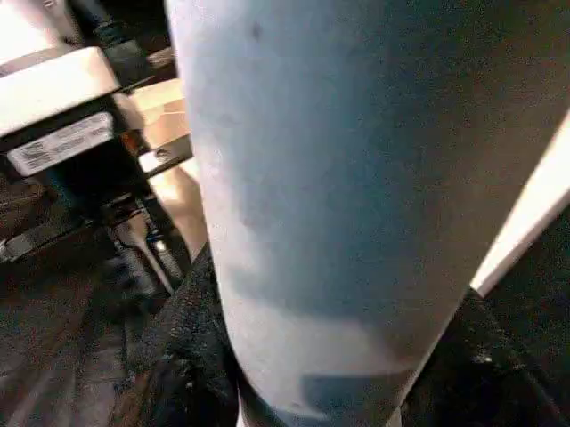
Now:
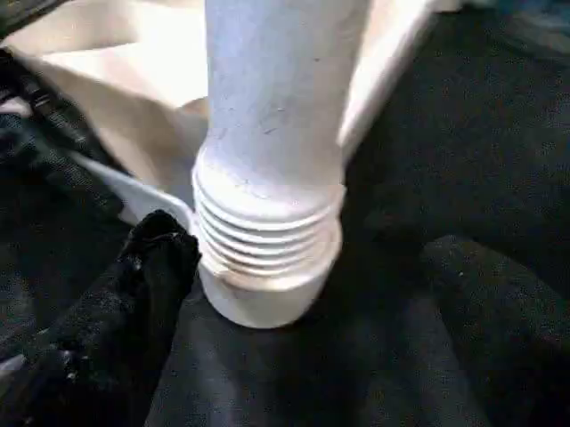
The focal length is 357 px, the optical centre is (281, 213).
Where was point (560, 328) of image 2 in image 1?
on the gripper
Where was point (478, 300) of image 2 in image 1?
on the gripper
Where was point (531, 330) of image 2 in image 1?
on the gripper
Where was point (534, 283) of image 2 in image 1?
on the gripper
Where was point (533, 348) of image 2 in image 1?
on the gripper
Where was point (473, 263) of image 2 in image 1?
on the gripper
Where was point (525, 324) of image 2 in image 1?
on the gripper
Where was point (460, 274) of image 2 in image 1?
on the gripper
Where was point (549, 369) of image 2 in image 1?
on the gripper
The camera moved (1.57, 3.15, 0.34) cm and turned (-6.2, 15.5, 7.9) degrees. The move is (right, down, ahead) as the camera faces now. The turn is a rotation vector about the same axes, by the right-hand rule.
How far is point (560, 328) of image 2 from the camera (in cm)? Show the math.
In image 1: it moves with the camera, so can't triangulate
Depth ≈ 5.9 cm
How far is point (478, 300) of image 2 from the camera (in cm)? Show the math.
In image 1: it moves with the camera, so can't triangulate
Depth ≈ 7.0 cm
